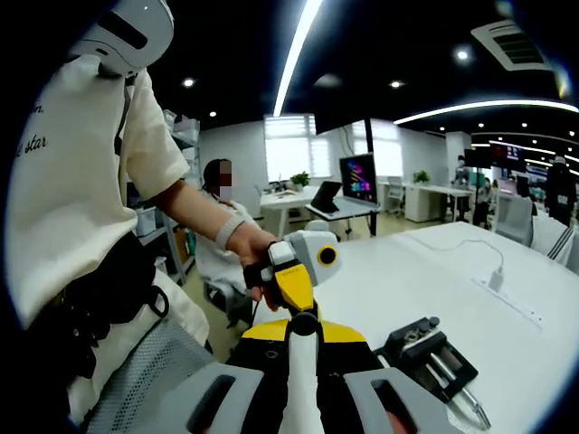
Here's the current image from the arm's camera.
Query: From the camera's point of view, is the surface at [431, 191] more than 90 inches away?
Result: Yes
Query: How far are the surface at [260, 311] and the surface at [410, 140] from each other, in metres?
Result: Roughly 5.724 metres
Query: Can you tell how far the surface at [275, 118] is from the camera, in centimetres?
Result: Roughly 402.4 centimetres
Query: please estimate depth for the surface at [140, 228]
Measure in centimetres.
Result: Roughly 123.2 centimetres
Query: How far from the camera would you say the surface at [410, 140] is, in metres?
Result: Roughly 4.313 metres
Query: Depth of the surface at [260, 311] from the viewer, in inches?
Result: Roughly 15.0 inches
